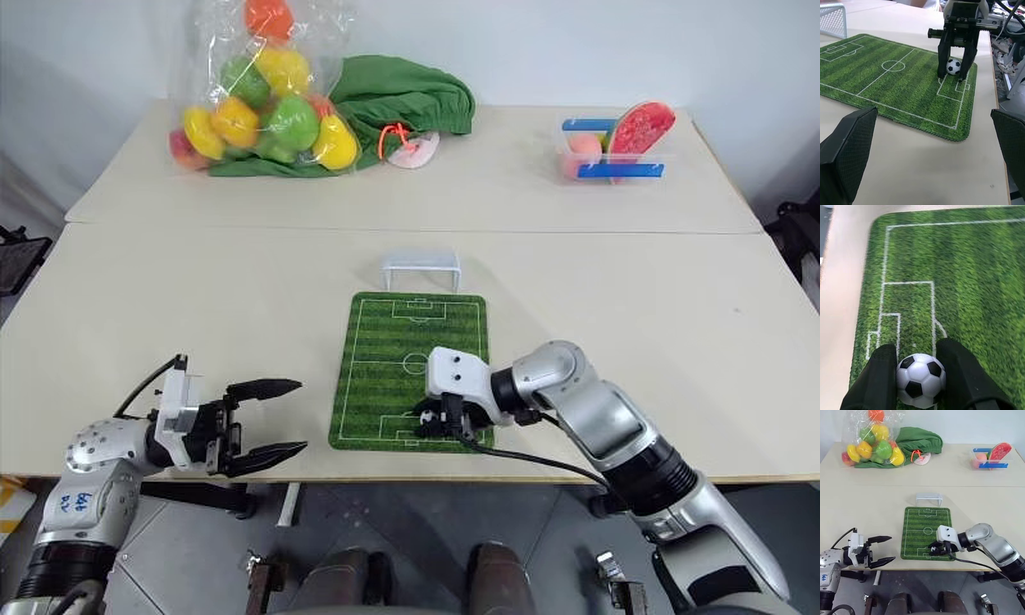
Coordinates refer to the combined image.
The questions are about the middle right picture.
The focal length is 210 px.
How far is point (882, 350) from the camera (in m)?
0.086
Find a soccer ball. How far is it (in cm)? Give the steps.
Location: (921, 379)
Opposite edges: (921, 353), (921, 408)
Span in pixels = 408 - 353 = 55 px
Actual span ~ 2.1 cm
Depth = focal length * actual span / span in pixels = 210 * 2.1 / 55 = 8.0 cm
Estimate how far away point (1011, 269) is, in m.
0.119
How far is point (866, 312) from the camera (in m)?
0.117
